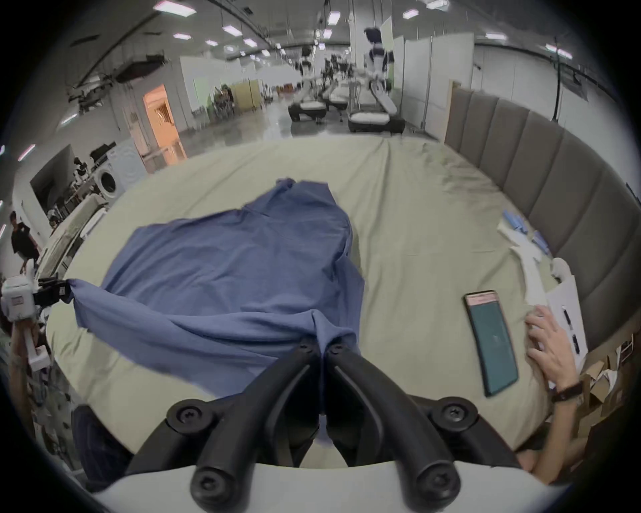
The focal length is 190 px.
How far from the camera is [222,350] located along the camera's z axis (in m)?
0.171

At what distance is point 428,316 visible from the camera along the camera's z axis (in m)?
0.232

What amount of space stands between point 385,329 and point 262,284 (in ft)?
0.604

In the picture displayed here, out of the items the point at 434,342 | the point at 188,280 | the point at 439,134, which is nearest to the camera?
the point at 434,342

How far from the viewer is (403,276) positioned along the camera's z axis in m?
0.278

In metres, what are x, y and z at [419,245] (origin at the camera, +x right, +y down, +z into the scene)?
(0.180, -0.020, 0.316)

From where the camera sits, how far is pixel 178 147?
3578 millimetres

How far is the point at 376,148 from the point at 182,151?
452.9 centimetres

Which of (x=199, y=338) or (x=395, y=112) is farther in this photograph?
(x=395, y=112)

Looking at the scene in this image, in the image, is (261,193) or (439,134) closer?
(261,193)

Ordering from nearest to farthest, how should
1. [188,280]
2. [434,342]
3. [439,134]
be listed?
[434,342], [188,280], [439,134]

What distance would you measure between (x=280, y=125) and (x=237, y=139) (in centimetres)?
89.1

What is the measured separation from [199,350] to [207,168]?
0.745m

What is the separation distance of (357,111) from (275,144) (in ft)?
6.586

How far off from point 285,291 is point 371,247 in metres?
0.161

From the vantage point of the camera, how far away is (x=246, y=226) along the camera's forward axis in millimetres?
365

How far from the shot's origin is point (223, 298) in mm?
259

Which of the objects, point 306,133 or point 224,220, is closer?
point 224,220

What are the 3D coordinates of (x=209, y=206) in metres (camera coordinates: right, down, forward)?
(-0.296, -0.135, 0.443)

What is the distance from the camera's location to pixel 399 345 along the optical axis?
212 mm

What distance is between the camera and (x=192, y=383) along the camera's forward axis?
157mm

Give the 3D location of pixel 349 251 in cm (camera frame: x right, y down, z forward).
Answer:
(4.6, -0.8, 30.3)

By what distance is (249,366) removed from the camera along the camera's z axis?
0.557 feet
